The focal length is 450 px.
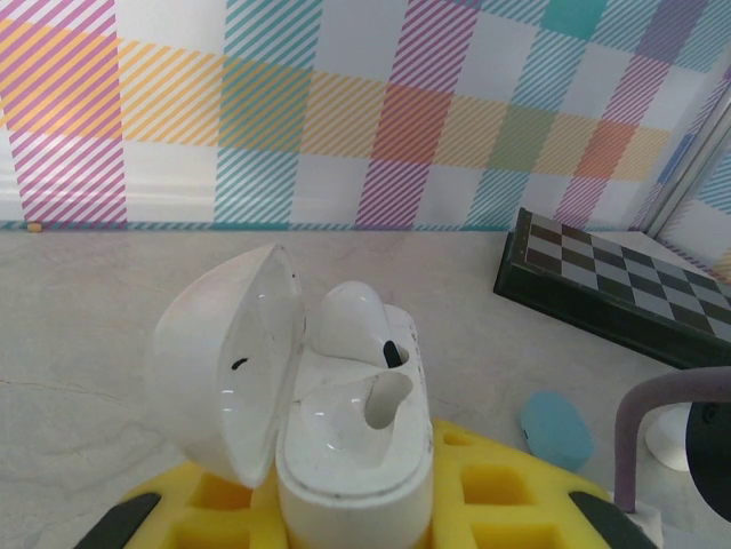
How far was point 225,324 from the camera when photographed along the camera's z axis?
55 mm

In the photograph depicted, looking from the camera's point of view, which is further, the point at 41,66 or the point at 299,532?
the point at 41,66

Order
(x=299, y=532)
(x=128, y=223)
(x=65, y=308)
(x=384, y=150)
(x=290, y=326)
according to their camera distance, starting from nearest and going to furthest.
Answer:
(x=299, y=532) → (x=290, y=326) → (x=65, y=308) → (x=128, y=223) → (x=384, y=150)

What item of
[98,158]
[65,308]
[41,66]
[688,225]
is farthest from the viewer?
[688,225]

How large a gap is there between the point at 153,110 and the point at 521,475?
0.451m

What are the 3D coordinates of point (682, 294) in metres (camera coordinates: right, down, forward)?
(0.373, 0.021, 0.512)

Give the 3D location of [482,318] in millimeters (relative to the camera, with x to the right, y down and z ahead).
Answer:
(125, 43, 453)

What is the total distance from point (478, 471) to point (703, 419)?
4.43 inches

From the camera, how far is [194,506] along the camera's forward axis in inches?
2.40

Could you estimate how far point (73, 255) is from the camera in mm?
390

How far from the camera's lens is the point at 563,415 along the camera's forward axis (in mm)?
328

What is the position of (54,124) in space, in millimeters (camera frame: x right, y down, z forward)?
(-270, -134, 392)

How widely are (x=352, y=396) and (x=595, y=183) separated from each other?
777mm

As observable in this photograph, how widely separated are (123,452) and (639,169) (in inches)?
32.50

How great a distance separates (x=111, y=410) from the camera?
0.277 metres

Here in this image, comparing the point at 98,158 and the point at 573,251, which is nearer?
the point at 98,158

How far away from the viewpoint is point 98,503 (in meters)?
0.231

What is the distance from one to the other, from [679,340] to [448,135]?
0.338 meters

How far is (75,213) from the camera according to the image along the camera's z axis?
0.441 meters

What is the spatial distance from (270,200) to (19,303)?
26.0cm

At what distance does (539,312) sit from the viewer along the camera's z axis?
487 mm

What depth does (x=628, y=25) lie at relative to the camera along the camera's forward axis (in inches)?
22.30
